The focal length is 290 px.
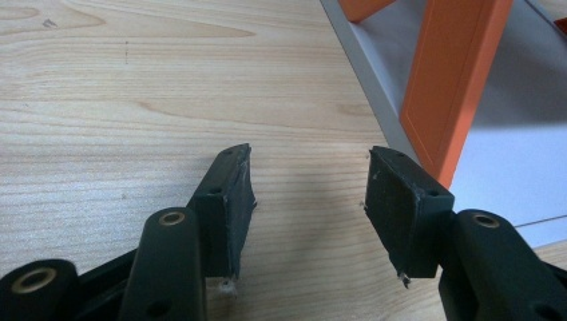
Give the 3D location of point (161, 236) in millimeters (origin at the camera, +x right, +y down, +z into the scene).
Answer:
(-26, 16, 62)

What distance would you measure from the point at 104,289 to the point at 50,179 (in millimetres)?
57

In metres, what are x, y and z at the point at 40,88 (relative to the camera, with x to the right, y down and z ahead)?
(-0.093, -0.028, 0.111)

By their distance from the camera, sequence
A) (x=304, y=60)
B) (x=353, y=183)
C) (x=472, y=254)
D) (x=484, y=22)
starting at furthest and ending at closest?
(x=304, y=60) > (x=353, y=183) > (x=484, y=22) > (x=472, y=254)

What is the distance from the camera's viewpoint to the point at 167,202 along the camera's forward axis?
3.99 inches

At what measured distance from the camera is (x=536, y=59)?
22.1cm

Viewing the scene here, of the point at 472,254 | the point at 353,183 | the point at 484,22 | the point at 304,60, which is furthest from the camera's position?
the point at 304,60

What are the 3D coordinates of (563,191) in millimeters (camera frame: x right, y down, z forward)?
(144, 16, 149)

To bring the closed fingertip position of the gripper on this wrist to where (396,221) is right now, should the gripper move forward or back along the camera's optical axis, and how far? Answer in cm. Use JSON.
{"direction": "back", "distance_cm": 3.4}

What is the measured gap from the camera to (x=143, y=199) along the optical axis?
3.92 inches

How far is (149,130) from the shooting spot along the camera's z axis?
0.114m

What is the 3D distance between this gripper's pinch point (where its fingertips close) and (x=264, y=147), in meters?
0.024

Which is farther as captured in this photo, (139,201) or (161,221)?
(139,201)

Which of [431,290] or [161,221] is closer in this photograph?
[161,221]

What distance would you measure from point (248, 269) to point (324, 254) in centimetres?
2.8

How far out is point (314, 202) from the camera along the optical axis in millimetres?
116

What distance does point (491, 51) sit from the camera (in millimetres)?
100

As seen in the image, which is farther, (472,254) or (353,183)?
(353,183)

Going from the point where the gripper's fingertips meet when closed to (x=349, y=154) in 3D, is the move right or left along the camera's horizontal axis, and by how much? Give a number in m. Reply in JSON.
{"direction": "right", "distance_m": 0.021}

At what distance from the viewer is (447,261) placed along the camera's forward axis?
0.230 ft

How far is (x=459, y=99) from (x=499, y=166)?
0.064 metres

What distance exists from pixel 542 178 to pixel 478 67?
0.092m

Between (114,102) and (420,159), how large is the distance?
13.0cm

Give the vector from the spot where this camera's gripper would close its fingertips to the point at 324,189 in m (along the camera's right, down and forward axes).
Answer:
(0.007, 0.004, 0.007)

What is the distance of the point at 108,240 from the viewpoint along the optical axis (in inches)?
3.57

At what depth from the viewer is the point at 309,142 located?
13.2cm

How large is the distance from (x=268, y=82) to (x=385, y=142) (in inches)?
2.59
